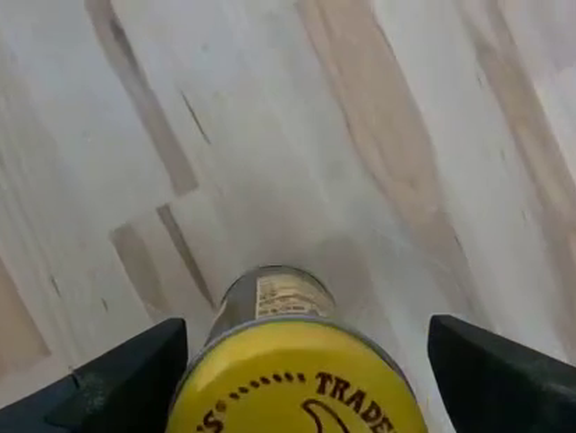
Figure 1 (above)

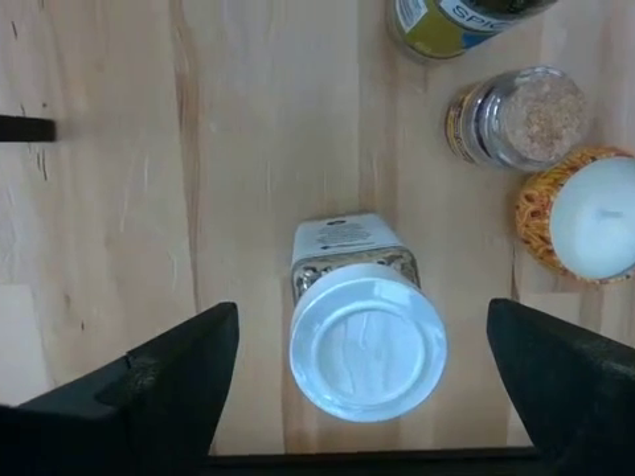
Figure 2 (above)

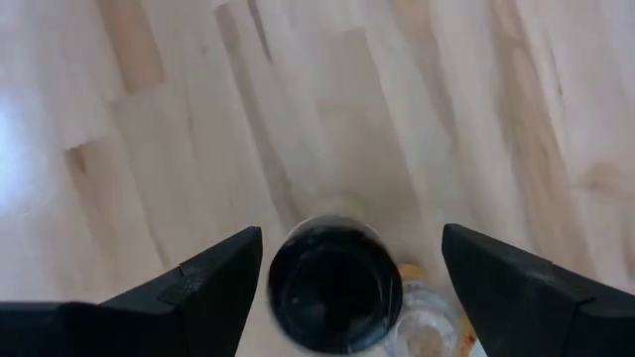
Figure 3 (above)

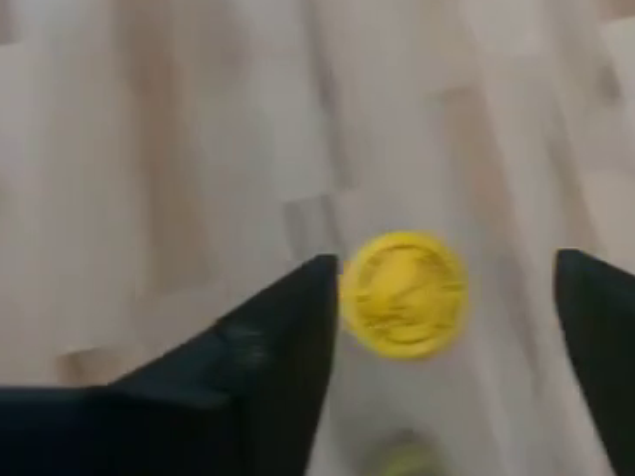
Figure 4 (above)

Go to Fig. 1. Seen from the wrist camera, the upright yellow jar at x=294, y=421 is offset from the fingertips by 0.5cm to the left.
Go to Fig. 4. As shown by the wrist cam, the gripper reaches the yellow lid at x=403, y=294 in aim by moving down.
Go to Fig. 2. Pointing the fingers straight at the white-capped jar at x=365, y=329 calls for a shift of 0.2cm to the right and 0.6cm down.
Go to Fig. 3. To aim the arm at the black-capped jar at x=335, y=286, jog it 0.5cm to the left and 0.9cm down.
